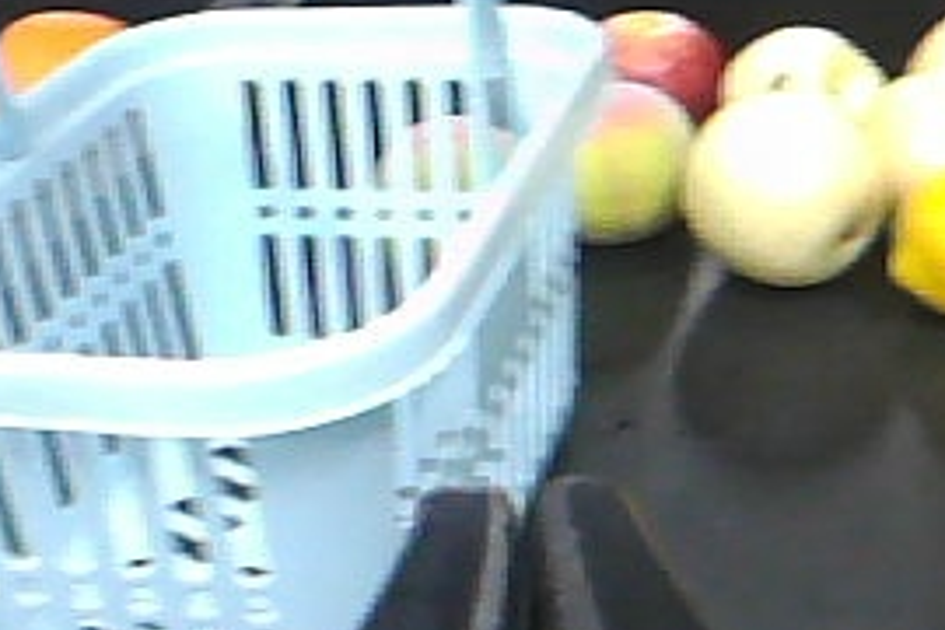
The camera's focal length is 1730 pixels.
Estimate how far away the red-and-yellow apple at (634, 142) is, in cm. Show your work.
Actual size ≈ 7.5 cm
Endpoints: (615, 244), (646, 86)
Apparent size = √((646 - 615)² + (244 - 86)²) = 161 px
Distance from the camera = focal length · actual size / apparent size = 1730 · 7.5 / 161 = 80.6 cm
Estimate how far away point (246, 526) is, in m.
0.438
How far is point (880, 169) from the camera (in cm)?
73.2
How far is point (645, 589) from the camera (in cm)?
10.1
